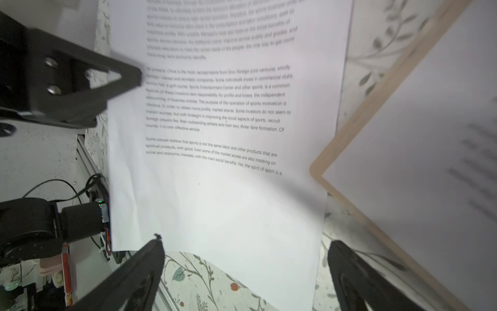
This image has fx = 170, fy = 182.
The sheet located at 220,134: still ahead of the fingertips after they advance 200 mm in the direction they face? Reply YES or NO. Answer: NO.
Robot, how far up or down in your own frame do you need to shift to line up with the sheet located at 220,134 (millimetres)? Roughly is fine. Answer: Up 26 mm.
By how much, and which way, is the sheet located at 220,134 off to the side of the gripper (millimetres)? Roughly is fine. Answer: Left 24 mm.
